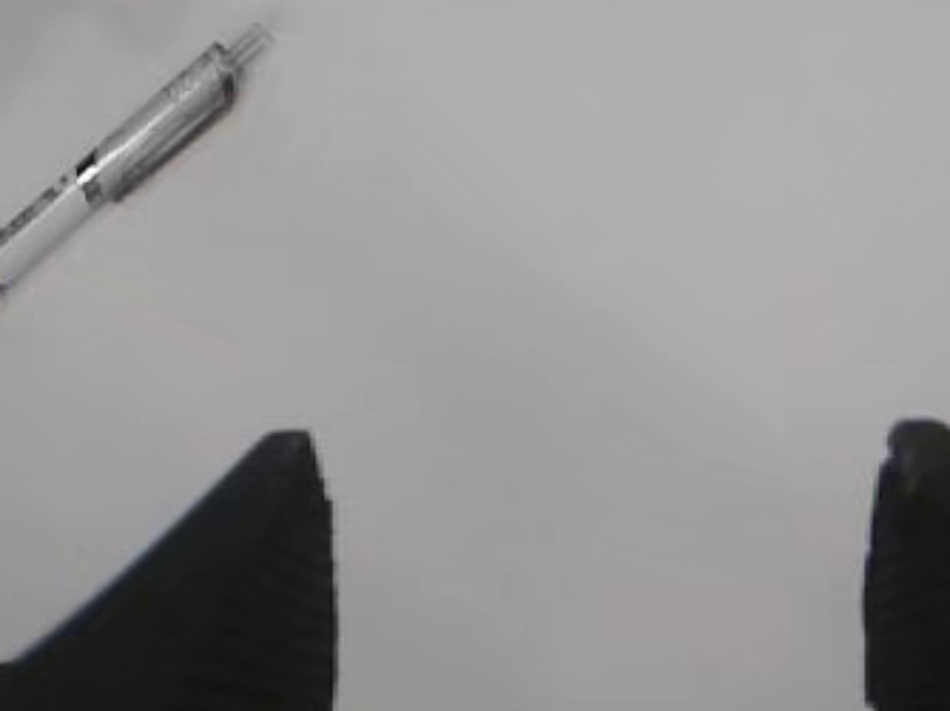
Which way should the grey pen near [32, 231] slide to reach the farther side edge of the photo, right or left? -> right
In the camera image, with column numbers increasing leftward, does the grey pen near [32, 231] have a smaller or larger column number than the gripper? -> larger
